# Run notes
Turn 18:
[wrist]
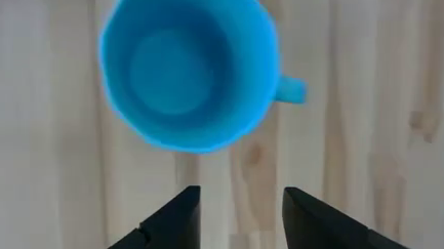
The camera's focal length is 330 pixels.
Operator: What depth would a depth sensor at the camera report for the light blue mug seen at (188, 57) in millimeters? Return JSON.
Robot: {"answer_mm": 247}
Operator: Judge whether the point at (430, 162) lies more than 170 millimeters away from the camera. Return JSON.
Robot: {"answer": true}
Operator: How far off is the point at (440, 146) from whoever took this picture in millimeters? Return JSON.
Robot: {"answer_mm": 329}
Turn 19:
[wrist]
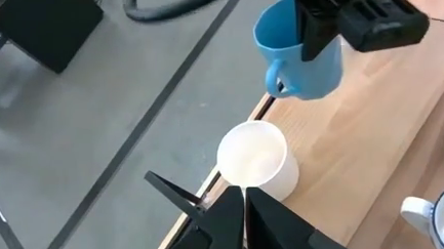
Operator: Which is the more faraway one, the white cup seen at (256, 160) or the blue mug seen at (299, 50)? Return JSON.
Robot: {"answer": "white cup"}
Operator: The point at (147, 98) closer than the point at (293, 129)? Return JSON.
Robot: {"answer": false}
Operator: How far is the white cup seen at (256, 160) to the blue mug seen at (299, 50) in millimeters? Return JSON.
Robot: {"answer_mm": 132}
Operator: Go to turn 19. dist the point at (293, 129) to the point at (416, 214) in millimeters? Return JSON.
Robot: {"answer_mm": 198}
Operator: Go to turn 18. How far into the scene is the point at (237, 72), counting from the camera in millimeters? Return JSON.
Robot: {"answer_mm": 213}
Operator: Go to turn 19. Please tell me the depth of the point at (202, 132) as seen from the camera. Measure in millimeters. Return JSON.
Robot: {"answer_mm": 1673}
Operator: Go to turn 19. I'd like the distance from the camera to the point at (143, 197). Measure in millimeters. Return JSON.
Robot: {"answer_mm": 1642}
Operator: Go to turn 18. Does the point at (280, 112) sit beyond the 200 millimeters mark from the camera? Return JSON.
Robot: {"answer": true}
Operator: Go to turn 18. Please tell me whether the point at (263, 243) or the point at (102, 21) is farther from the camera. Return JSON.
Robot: {"answer": "point at (263, 243)"}
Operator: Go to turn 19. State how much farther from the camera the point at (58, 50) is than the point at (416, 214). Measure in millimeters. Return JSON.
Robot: {"answer_mm": 2124}
